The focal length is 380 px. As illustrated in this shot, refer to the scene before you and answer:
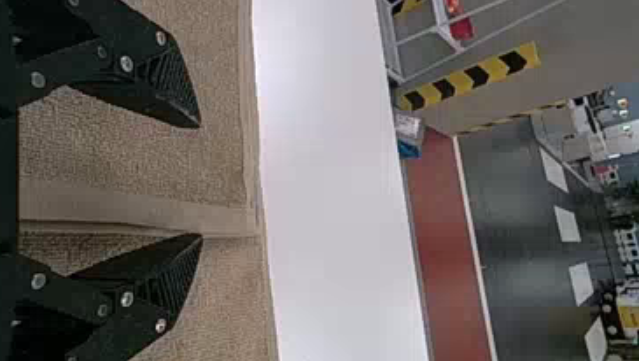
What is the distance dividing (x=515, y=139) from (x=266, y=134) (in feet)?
16.864

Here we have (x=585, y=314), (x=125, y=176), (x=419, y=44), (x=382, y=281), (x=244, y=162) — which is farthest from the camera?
(x=585, y=314)

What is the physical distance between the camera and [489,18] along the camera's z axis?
194.5cm

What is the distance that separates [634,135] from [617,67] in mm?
10758

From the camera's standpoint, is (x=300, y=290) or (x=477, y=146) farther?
(x=477, y=146)

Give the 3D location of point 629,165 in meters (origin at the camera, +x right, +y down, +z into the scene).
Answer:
(9.488, -0.453, 11.119)

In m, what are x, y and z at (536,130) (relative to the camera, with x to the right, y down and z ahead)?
(3.494, -0.803, 5.936)

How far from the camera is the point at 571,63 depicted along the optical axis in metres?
1.910

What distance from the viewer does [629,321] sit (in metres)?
6.533

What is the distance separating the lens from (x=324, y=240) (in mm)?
331

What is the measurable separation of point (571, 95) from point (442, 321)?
158.9 centimetres

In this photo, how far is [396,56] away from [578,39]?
94.7 centimetres

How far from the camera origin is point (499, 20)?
1.911m

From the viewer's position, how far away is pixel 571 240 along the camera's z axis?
625.2 centimetres

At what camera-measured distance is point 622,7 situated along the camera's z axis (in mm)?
1582

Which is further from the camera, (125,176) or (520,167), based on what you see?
(520,167)

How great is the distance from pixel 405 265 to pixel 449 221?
229.0cm

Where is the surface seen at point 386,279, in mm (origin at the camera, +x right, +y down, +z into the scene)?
(68, 101, 384)

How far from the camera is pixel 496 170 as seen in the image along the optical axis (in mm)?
3734

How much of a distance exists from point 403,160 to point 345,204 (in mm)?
1942

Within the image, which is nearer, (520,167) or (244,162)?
(244,162)

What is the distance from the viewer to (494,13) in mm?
1929

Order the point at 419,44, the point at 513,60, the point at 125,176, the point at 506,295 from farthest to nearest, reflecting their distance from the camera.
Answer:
the point at 506,295, the point at 419,44, the point at 513,60, the point at 125,176
